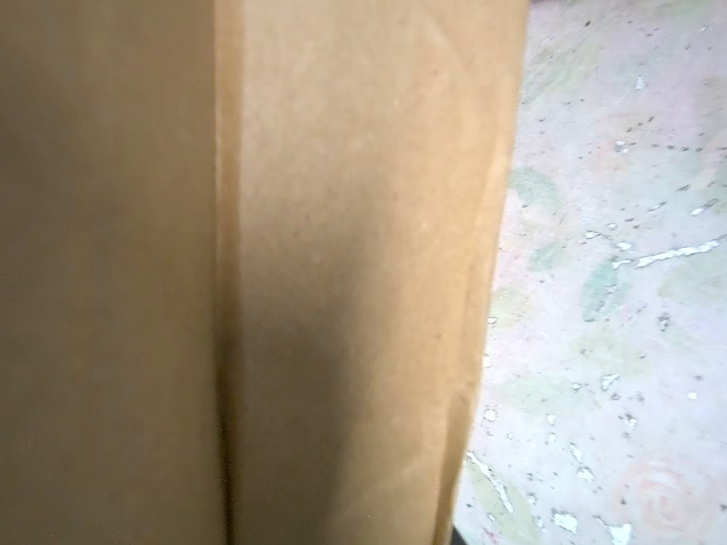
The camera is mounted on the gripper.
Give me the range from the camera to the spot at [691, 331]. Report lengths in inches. About 7.6 in from the camera.
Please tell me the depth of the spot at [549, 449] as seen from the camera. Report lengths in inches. The depth is 8.2 in.
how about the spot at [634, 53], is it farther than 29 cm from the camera no
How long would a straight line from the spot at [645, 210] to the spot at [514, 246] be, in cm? About 6.3 cm.
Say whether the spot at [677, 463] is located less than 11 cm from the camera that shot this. no
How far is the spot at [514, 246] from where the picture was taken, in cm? The spot at [514, 246] sits about 22.8 cm away.
